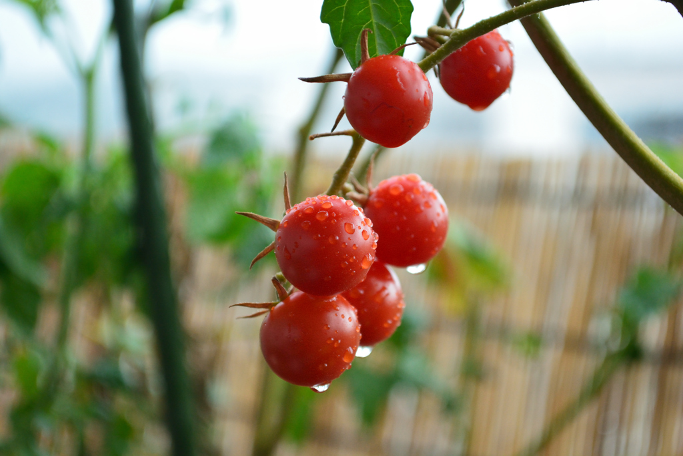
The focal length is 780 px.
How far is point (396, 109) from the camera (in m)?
0.188
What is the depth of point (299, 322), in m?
0.201
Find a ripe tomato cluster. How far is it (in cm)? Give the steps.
Pixel: (372, 228)
Opposite edges: (287, 380), (487, 33)
Span in the image = sqrt((487 - 287)^2 + (380 - 33)^2) = 401 px
Physical span: about 10.4 cm
Distance from the camera = focal length * physical span / span in the image = 780 * 10.4 / 401 = 20.2 cm
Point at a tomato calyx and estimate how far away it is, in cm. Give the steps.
Pixel: (268, 223)
Opposite edges: (249, 270), (286, 173)
Span in the image = sqrt((286 - 249)^2 + (270 - 173)^2) = 104 px
Physical span: about 2.7 cm
Distance from the camera = focal length * physical span / span in the image = 780 * 2.7 / 104 = 20.2 cm
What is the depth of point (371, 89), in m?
0.187
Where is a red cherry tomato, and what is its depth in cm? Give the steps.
Pixel: (325, 246)
Opposite edges: (280, 268), (371, 222)
Span in the image = sqrt((371 - 280)^2 + (268 - 222)^2) = 102 px
Physical span: about 2.5 cm
Distance from the camera = focal length * physical span / span in the image = 780 * 2.5 / 102 = 19.1 cm
